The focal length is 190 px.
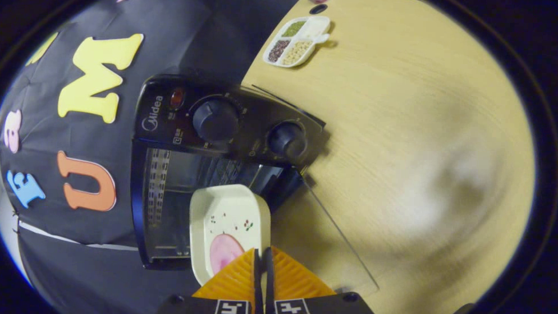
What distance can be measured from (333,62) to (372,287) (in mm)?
345

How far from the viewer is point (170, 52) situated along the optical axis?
1.396 ft

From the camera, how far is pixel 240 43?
0.451m

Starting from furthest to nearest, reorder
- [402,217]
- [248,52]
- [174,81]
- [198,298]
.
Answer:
[248,52] → [402,217] → [174,81] → [198,298]

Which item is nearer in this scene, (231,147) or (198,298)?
(198,298)

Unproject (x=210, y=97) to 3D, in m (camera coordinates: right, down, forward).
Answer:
(-0.049, -0.051, 0.121)

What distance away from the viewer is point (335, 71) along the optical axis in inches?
9.06

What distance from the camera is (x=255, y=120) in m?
0.151

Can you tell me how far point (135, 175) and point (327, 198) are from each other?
0.217m

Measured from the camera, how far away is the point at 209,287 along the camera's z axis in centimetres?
7.2

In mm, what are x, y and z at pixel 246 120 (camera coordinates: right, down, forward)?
(-26, -35, 147)

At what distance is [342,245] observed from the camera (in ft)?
0.620

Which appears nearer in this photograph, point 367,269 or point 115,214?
point 367,269

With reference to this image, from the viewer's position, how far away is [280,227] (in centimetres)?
27.1

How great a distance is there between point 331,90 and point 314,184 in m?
0.151

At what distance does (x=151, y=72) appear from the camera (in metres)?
0.434

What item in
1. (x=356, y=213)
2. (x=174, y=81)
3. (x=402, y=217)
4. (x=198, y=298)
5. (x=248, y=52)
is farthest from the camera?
(x=248, y=52)

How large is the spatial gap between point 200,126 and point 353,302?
0.490 feet

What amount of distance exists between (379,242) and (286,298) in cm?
13.7

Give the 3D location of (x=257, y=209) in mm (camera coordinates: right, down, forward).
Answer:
(-17, 47, 138)

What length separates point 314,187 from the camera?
0.777 feet

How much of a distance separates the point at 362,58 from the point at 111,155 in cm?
74.9

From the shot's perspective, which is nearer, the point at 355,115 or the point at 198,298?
the point at 198,298
